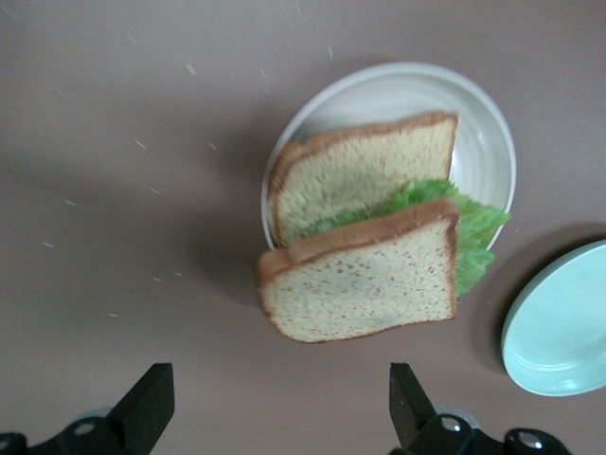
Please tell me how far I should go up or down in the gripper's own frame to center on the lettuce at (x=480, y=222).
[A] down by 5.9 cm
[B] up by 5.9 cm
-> [B] up by 5.9 cm
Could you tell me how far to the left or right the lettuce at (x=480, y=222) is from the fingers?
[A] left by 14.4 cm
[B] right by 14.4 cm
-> [B] right by 14.4 cm
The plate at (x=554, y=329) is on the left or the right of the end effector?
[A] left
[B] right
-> [B] right
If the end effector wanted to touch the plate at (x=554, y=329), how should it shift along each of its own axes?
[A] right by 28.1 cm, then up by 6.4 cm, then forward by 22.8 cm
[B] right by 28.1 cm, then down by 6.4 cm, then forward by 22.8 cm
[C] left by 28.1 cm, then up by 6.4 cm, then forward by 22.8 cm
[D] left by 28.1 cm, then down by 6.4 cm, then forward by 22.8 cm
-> [B] right by 28.1 cm, then down by 6.4 cm, then forward by 22.8 cm
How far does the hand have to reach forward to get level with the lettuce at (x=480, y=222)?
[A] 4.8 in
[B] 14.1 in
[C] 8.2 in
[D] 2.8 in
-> [A] 4.8 in
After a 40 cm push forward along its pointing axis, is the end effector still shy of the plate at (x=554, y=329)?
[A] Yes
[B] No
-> [B] No
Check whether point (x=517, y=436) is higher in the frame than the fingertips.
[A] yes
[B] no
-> [B] no
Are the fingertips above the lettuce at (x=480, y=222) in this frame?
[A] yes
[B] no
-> [B] no
